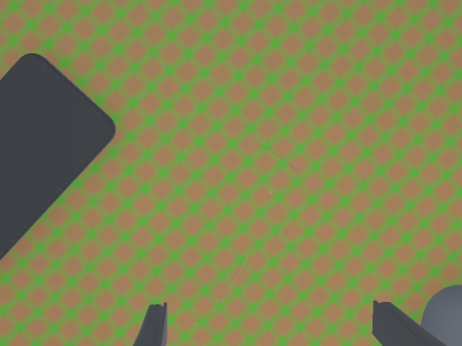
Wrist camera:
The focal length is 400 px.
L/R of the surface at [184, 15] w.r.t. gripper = left
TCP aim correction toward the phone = left 12.9 centimeters, up 2.7 centimeters
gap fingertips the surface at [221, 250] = 14.2 centimeters
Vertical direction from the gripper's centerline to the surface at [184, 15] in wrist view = up
